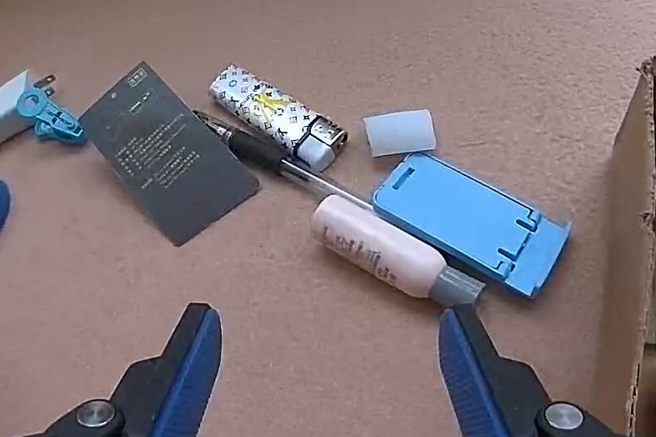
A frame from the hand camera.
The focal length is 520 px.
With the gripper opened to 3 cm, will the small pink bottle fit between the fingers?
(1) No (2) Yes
2
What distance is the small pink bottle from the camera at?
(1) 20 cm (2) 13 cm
1
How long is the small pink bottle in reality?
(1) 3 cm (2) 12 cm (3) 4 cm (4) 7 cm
4
